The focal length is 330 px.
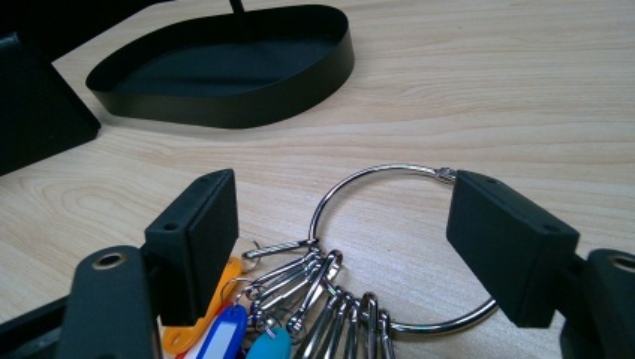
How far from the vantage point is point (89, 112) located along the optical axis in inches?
11.72

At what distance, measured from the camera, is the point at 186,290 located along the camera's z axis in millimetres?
69

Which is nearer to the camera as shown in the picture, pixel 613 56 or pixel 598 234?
pixel 598 234

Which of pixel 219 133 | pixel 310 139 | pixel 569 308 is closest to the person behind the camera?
pixel 569 308

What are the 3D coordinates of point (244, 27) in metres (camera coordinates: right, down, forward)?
(-0.078, -0.164, 0.350)

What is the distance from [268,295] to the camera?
134 millimetres

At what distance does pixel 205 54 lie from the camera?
0.38 meters

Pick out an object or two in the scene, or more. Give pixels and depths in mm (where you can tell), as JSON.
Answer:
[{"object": "tray wall", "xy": [226, 112], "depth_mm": 238}, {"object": "steel key ring", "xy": [375, 175]}]

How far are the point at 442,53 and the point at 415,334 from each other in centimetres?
21.4

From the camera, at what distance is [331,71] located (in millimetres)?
240

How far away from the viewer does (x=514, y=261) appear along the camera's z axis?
7.2cm

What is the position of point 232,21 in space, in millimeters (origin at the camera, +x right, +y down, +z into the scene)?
(-95, -178, 366)

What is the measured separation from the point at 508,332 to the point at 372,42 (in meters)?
0.26

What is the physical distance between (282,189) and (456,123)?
110mm

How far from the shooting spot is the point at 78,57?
51.4cm

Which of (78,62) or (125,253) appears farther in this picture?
(78,62)

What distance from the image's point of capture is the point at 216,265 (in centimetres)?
8.3

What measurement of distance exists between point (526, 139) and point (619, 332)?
0.473 ft
